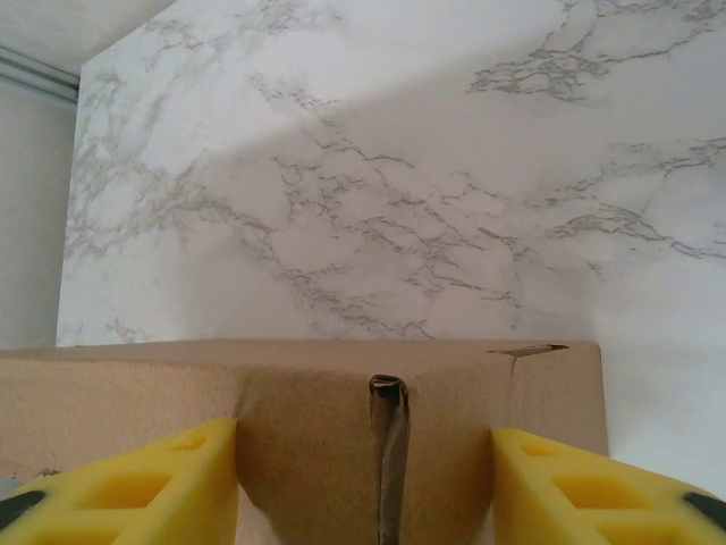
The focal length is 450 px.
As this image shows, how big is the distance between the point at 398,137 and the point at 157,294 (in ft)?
0.919

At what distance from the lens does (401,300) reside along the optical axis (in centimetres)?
25.2

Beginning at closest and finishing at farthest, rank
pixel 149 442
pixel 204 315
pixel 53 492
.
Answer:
1. pixel 53 492
2. pixel 149 442
3. pixel 204 315

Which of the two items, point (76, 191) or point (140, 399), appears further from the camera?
point (76, 191)

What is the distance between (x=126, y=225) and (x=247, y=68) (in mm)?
220

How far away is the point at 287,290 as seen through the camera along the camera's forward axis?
12.15 inches

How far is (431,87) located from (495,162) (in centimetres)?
6.2

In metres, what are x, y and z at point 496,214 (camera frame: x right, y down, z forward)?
(0.066, -0.031, 0.221)

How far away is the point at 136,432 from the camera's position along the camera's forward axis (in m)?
0.116

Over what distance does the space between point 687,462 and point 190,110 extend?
0.429 m

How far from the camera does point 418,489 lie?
7.4cm

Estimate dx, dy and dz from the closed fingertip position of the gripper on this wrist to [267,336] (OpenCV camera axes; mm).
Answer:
(-68, 7, 224)

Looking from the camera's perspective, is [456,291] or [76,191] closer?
[456,291]

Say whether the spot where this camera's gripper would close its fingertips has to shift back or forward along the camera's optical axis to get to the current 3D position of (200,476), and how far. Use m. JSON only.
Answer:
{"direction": "back", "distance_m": 0.025}

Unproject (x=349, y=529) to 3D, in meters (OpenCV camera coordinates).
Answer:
(-0.002, 0.044, 0.076)

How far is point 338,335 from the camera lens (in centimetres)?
27.8

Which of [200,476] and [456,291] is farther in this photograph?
[456,291]

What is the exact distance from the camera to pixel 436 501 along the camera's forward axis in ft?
0.255

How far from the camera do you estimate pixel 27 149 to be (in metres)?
0.597

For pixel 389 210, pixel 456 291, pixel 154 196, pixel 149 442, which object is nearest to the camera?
pixel 149 442

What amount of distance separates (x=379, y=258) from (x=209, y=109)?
23.1 centimetres

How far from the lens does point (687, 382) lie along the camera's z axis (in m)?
0.170

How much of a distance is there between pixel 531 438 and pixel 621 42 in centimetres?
19.1

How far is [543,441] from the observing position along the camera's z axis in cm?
8.1

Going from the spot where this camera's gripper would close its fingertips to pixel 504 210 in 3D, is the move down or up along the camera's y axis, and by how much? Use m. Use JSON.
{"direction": "up", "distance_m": 0.068}

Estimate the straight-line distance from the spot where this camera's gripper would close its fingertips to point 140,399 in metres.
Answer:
0.063

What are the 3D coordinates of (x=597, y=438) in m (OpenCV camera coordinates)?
(0.090, 0.062, 0.169)
